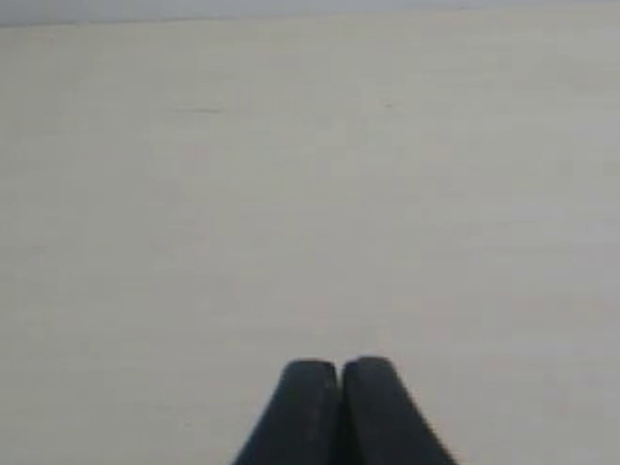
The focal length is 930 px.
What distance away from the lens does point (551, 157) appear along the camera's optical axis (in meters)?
0.500

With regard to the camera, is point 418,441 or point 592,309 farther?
point 592,309

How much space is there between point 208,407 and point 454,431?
0.094 m

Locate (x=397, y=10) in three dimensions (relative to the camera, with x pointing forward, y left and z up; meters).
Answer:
(0.664, -0.064, 0.161)

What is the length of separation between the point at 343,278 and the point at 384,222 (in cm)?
4.8

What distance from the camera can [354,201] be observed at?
475mm

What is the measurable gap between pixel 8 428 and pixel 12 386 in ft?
0.071

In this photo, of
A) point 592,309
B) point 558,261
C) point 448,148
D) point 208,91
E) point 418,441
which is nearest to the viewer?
point 418,441

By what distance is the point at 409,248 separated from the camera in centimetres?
44.1

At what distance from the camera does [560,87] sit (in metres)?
0.564

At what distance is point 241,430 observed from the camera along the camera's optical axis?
1.169 ft

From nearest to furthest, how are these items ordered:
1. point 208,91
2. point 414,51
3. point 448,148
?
point 448,148
point 208,91
point 414,51

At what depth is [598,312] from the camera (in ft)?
1.309

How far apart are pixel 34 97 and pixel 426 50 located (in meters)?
0.254

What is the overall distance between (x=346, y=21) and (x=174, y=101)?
0.515ft

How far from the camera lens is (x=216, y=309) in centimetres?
41.2

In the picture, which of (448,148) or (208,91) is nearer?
(448,148)

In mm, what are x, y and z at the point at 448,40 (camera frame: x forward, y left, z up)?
(625, -95, 131)

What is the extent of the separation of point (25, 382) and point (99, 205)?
12.3 cm

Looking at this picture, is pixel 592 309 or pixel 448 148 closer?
pixel 592 309

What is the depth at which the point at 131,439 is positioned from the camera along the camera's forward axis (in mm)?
355

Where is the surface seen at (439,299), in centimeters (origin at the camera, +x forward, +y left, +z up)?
(41.0, -5.7, -2.9)

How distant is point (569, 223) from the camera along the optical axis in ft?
1.483
